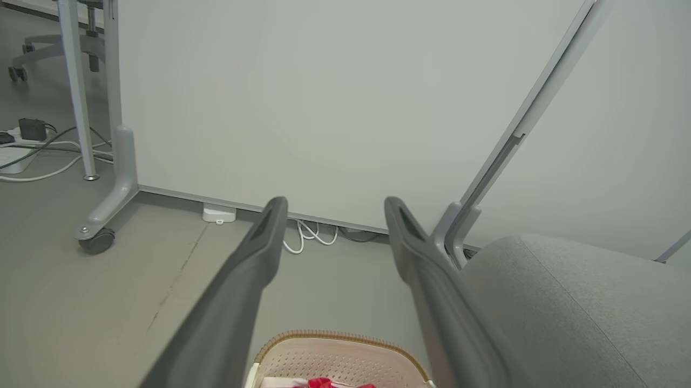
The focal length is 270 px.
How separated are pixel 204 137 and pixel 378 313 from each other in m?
0.640

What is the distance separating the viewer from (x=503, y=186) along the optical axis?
0.836m

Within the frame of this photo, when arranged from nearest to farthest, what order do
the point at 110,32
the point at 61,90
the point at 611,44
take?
the point at 110,32 → the point at 611,44 → the point at 61,90

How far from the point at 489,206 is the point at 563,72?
433 millimetres

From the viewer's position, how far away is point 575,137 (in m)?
0.758

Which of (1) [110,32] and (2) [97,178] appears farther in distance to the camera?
(2) [97,178]

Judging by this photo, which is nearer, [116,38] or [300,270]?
[116,38]

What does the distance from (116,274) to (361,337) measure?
55.0 cm

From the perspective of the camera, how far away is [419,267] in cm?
7.1

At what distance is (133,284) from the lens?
21.77 inches

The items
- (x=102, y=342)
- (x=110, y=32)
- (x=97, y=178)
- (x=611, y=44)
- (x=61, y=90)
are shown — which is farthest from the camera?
(x=61, y=90)

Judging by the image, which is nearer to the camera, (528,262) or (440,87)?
(528,262)

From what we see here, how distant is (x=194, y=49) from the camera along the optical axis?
550 mm

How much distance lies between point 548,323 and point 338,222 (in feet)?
1.852

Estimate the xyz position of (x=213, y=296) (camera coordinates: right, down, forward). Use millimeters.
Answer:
(-33, 28, 65)

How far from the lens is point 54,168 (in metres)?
0.750

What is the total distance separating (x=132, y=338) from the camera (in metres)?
0.470

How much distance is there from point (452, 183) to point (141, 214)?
90.7 centimetres

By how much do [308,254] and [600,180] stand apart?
39.41 inches

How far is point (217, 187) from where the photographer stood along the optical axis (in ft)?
2.405

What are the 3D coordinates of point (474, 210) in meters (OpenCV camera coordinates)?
(0.430, 0.081, 0.870)

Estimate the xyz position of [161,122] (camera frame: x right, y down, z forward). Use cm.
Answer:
(-44.4, -15.4, 62.2)

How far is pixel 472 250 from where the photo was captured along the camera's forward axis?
0.990m
